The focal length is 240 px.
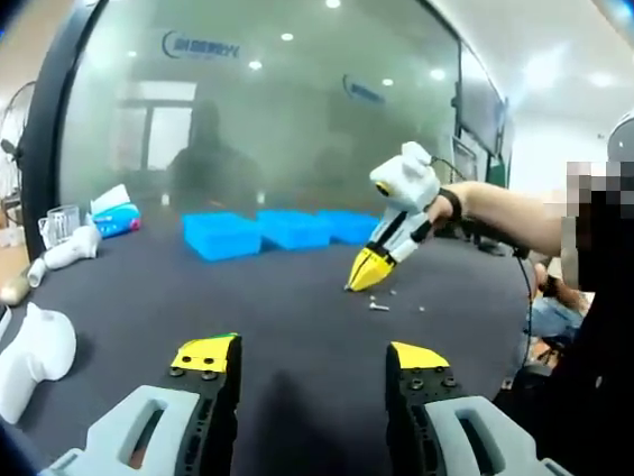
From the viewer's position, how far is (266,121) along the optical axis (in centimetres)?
65.1

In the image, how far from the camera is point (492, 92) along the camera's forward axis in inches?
30.71

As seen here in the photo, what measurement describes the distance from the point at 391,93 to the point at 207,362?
3.671ft

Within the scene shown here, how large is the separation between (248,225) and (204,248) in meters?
0.098

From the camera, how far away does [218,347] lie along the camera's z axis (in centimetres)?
8.8

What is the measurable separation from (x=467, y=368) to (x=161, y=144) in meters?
0.759

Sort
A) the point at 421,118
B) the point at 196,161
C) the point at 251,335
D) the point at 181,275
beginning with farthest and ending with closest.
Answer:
1. the point at 421,118
2. the point at 196,161
3. the point at 181,275
4. the point at 251,335

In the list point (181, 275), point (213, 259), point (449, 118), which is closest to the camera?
point (181, 275)

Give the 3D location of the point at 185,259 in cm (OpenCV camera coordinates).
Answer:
(-25.2, 4.0, 40.6)

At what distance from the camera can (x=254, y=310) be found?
26.9cm

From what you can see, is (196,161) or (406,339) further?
(196,161)

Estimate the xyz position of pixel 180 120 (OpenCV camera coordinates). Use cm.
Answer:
(-37.2, -32.3, 51.4)

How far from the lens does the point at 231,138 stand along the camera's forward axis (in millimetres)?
611

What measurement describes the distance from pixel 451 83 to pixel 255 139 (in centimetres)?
134.5

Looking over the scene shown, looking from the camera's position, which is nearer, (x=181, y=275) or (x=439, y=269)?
(x=181, y=275)

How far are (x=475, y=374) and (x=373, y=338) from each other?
117mm

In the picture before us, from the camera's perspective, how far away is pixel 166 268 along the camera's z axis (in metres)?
0.356

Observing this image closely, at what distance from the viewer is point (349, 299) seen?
314 millimetres

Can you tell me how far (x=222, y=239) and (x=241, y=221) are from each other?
0.105 metres

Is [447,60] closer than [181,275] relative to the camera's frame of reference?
No

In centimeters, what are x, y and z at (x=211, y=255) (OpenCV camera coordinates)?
(-18.1, 2.9, 38.0)

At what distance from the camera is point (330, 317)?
26.9cm

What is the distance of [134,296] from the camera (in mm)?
251
